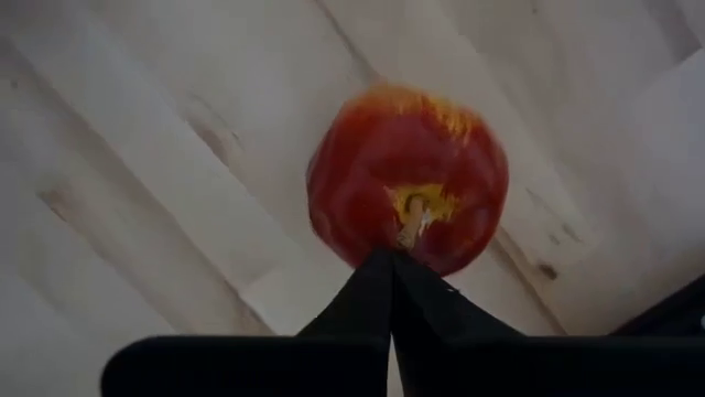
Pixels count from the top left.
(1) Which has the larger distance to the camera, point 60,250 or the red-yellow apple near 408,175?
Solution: Point 60,250
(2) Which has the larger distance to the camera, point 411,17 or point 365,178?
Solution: Point 411,17
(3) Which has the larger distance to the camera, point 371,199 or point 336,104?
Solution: Point 336,104
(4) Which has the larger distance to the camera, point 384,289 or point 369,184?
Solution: Point 369,184
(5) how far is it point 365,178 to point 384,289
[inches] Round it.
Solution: Approx. 2 inches
